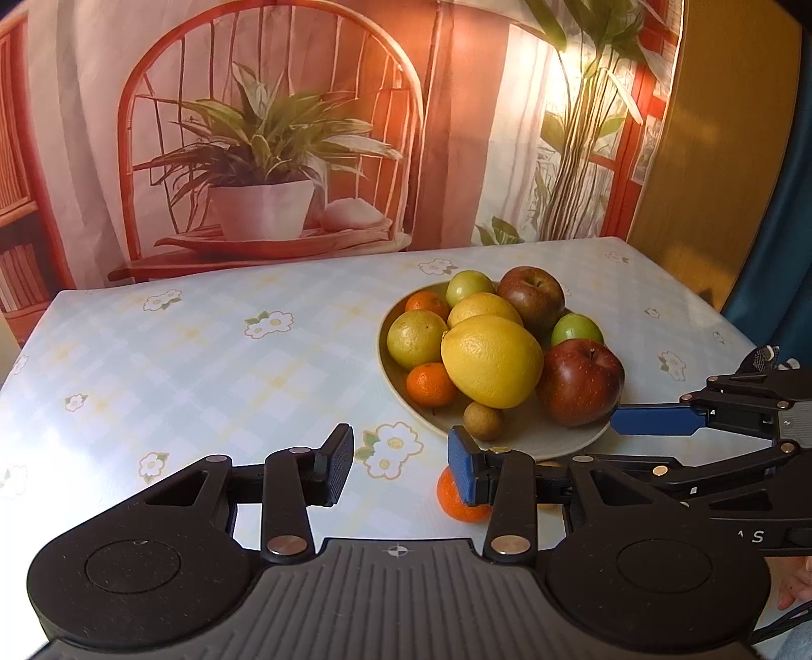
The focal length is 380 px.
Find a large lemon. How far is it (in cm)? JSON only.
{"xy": [489, 360], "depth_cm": 21.1}
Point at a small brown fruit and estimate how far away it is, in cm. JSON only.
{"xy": [484, 420], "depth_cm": 23.3}
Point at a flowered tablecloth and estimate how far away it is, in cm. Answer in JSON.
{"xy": [202, 366], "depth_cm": 28.0}
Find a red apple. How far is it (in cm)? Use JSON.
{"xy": [581, 381], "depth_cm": 21.9}
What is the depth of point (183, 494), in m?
0.077
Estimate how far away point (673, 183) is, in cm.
57.6
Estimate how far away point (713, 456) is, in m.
0.234
